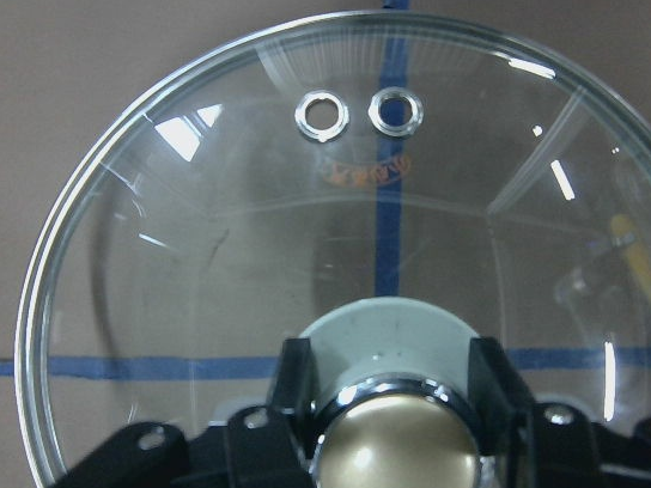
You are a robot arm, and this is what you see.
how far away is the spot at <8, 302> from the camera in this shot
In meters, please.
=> 0.231
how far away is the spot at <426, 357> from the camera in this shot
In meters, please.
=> 0.147
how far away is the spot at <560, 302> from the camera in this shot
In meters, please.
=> 0.233
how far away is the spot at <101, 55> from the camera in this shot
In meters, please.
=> 0.210
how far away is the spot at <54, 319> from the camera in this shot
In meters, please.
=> 0.228
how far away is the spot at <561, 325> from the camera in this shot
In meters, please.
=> 0.236
